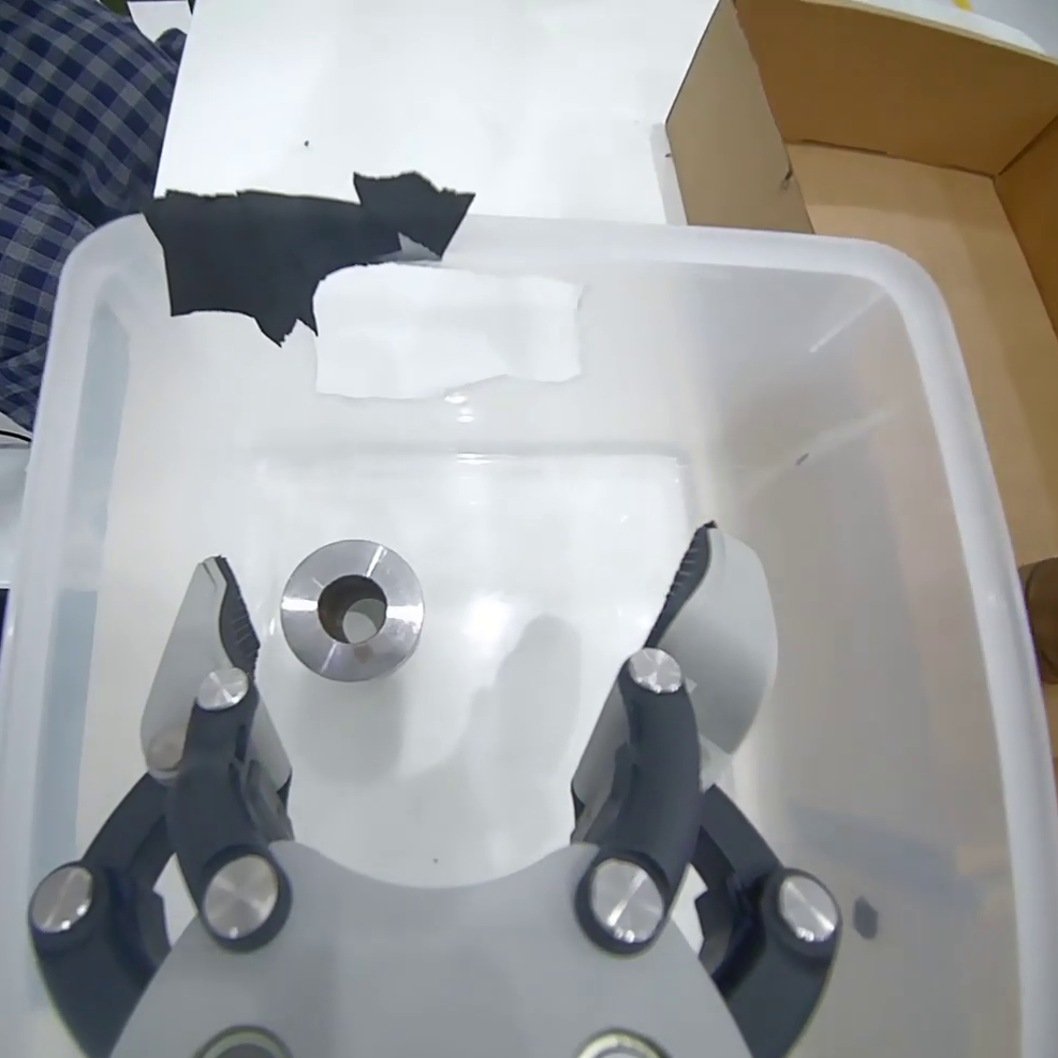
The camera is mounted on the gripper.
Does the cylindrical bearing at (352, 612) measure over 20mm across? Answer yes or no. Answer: yes
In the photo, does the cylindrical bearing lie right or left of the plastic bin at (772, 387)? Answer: left
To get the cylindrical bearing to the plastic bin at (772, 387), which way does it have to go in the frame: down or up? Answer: up
